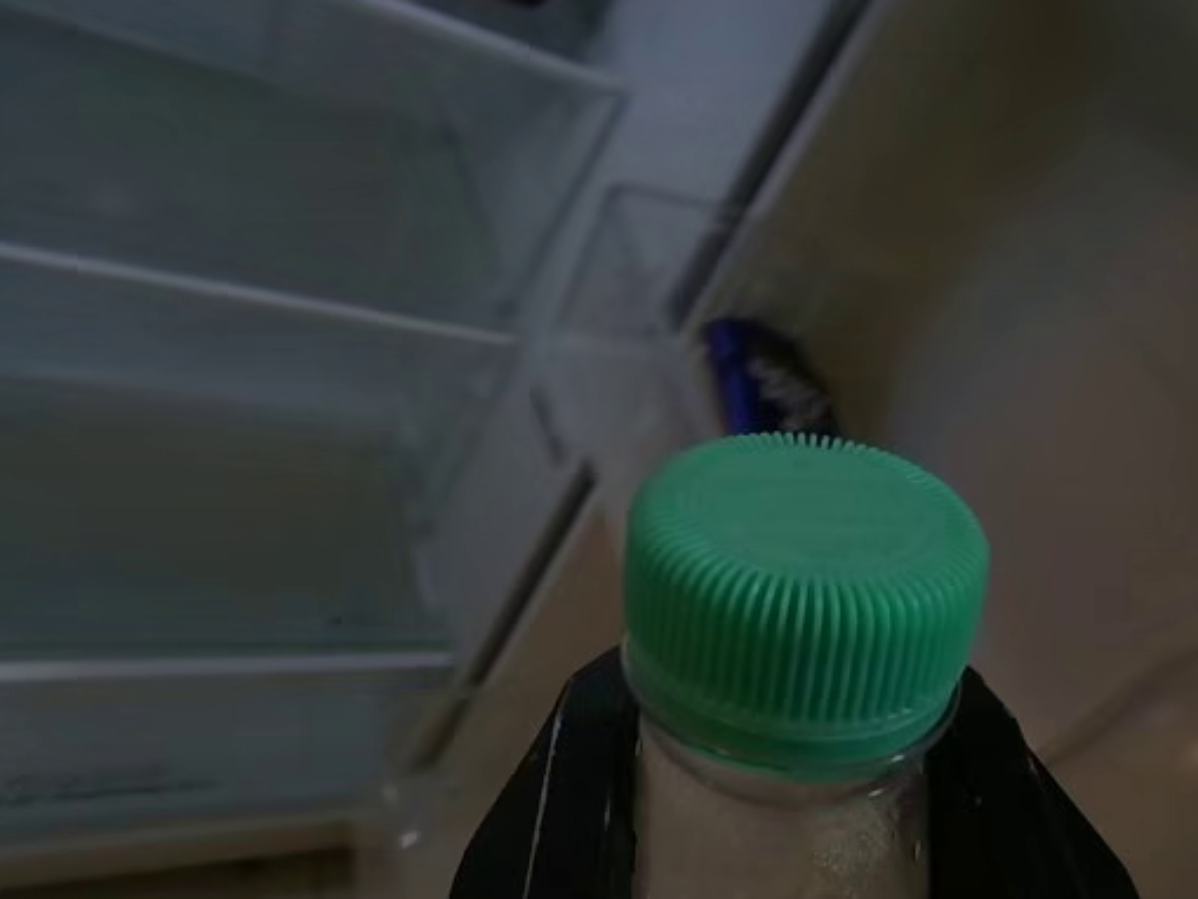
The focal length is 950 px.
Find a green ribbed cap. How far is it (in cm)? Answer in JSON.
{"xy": [803, 575], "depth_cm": 6.8}
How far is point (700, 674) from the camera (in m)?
0.071
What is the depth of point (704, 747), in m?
0.074
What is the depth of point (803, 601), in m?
0.066
